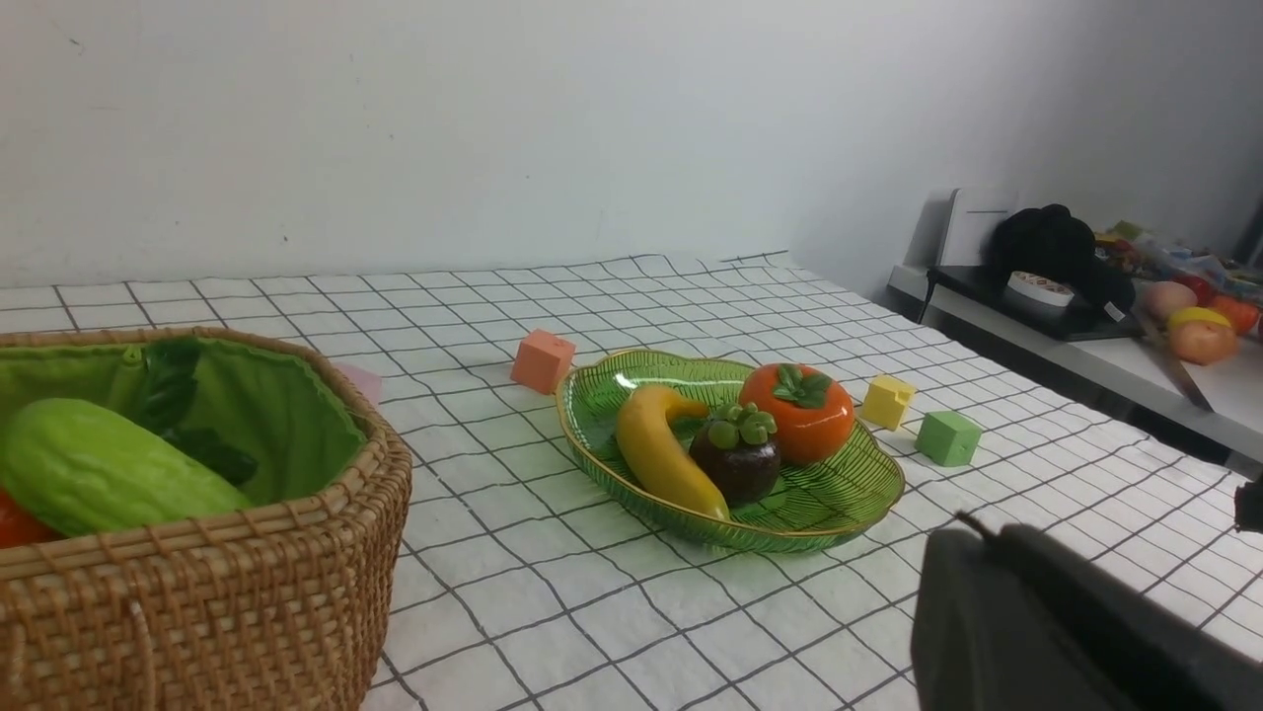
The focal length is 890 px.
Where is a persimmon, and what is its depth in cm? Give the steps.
Pixel: (795, 393)
Opposite edges: (768, 364), (834, 452)
Span in pixels = sqrt((834 - 768)^2 + (452 - 364)^2) = 110 px
True span: about 8.2 cm
Depth = focal length * true span / span in pixels = 890 * 8.2 / 110 = 66.3 cm
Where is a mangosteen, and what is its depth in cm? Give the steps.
Pixel: (734, 450)
Opposite edges: (714, 414), (771, 489)
Span in pixels = sqrt((771 - 714)^2 + (489 - 414)^2) = 94 px
True span: about 6.2 cm
Depth = focal length * true span / span in pixels = 890 * 6.2 / 94 = 58.7 cm
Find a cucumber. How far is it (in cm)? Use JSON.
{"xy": [94, 472], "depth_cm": 31.4}
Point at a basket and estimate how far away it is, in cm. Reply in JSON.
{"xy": [199, 613], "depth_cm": 28.0}
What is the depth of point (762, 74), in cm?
104.3
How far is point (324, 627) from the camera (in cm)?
32.0
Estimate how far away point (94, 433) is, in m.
0.32
